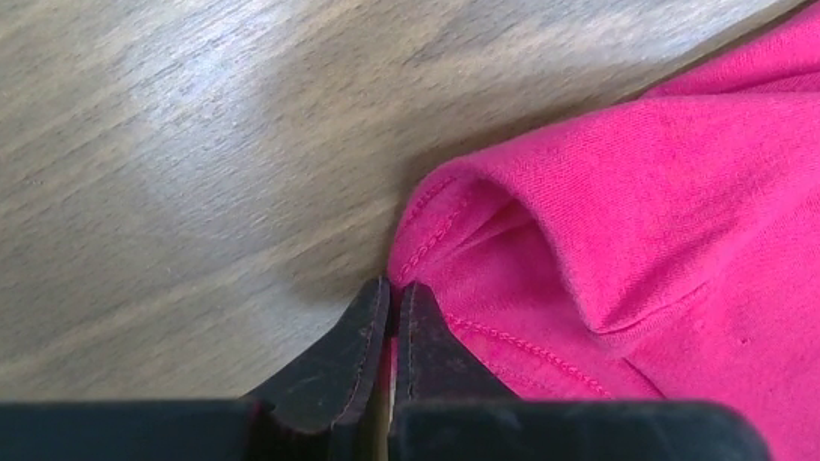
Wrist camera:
Give the horizontal offset in the image from the fingertips to the pink cloth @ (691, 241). Measure in mm.
Answer:
right 74
How far forward of the tool tip is the pink cloth, along the tool axis? Measure in mm. Just the number.
Answer:
9
